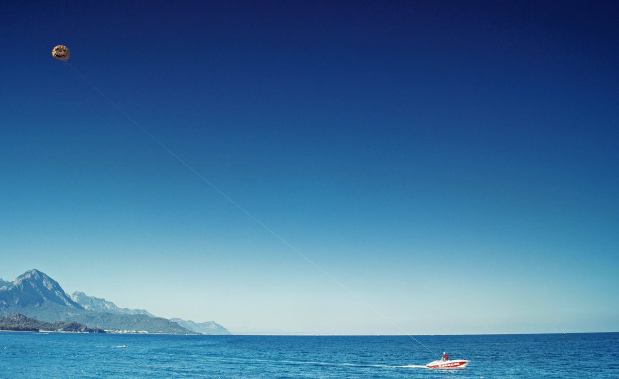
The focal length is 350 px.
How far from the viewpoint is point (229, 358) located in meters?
78.7

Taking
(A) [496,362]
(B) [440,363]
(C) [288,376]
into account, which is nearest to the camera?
(C) [288,376]

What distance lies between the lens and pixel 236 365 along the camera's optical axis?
207ft

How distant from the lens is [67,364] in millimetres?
59719

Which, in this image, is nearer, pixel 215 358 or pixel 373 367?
pixel 373 367

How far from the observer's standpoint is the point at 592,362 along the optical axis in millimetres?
68750

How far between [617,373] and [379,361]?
1540 inches

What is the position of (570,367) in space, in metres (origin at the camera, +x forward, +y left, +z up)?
(60.62, -45.69, -31.23)

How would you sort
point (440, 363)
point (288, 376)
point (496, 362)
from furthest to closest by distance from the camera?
point (496, 362), point (440, 363), point (288, 376)

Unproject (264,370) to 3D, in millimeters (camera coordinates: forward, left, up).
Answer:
(55625, 7173, -29148)

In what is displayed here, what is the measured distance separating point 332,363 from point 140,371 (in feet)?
114

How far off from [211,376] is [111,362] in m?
27.5

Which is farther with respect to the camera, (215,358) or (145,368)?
(215,358)

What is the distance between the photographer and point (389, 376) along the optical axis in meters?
50.7

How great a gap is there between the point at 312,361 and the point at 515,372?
3779cm

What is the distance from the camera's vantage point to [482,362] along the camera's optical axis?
70812 mm

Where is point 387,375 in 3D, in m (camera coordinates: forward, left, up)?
(51.72, -11.60, -27.72)

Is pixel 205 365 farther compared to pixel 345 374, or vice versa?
pixel 205 365

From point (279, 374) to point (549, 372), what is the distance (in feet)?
139

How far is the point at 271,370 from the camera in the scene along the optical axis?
5556 centimetres

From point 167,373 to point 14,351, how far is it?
54603mm

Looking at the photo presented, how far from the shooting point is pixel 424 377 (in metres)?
50.1

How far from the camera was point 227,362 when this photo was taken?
69.1 m
